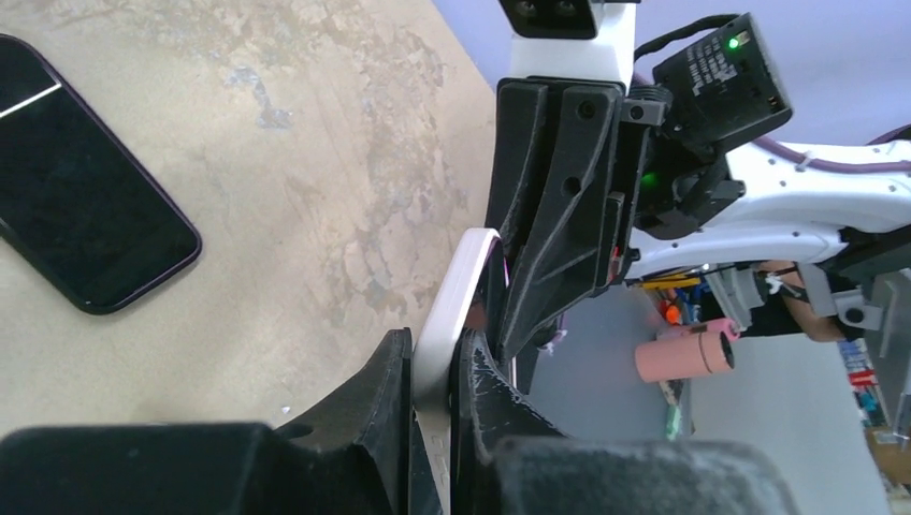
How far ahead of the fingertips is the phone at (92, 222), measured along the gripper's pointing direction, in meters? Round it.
approx. 0.10 m

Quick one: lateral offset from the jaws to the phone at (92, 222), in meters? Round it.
left: 0.20 m

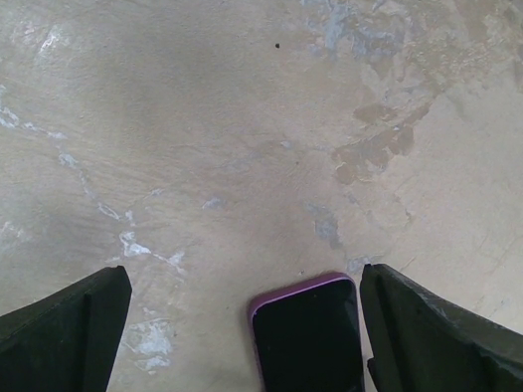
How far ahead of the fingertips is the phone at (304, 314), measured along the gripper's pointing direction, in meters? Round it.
approx. 0.05 m

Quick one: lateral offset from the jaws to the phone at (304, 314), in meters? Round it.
right: 0.03 m

